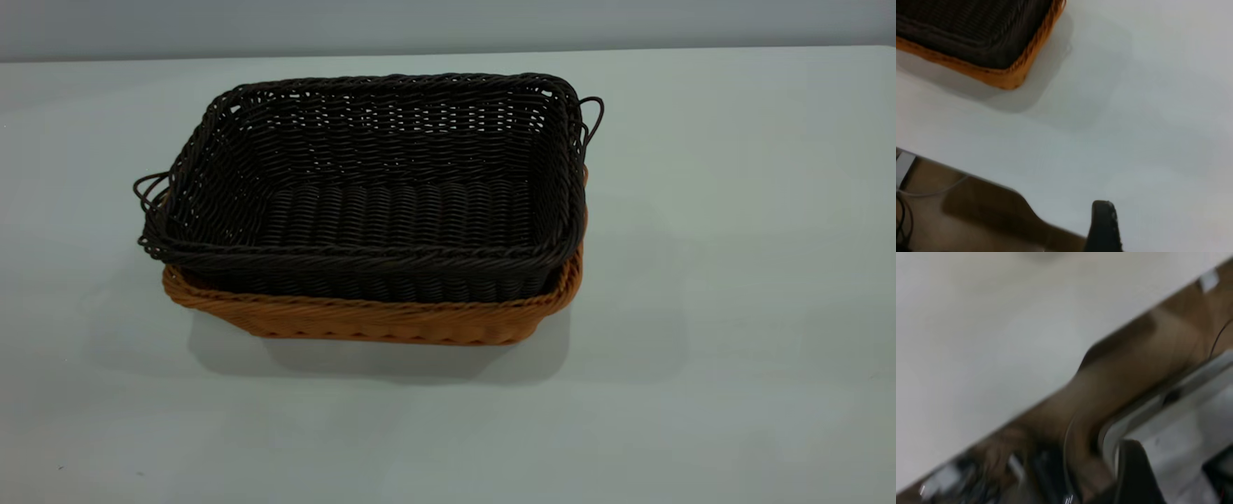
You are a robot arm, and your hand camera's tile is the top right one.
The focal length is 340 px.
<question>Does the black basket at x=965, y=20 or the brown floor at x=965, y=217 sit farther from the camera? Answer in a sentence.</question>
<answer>The brown floor sits farther back.</answer>
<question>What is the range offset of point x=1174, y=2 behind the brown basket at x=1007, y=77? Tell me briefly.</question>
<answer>Just about 9.4 centimetres.</answer>
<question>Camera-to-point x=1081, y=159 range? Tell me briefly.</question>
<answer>Around 42.9 centimetres.</answer>
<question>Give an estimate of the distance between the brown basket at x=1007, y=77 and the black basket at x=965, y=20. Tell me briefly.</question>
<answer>approx 14.4 centimetres</answer>
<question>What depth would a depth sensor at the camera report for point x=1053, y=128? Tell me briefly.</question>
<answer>44.6 centimetres, roughly.</answer>
